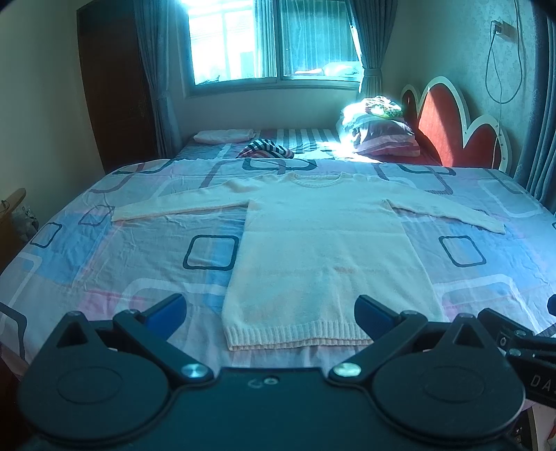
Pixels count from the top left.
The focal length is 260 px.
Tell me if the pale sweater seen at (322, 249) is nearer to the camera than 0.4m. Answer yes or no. No.
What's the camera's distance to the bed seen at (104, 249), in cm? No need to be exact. Approx. 52cm.
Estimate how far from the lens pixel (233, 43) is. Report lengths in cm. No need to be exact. Approx. 189cm.
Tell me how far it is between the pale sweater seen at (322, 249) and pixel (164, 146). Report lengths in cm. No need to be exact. Approx. 222cm.
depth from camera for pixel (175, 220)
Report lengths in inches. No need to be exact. Approx. 24in.
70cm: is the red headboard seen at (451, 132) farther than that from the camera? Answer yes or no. Yes.
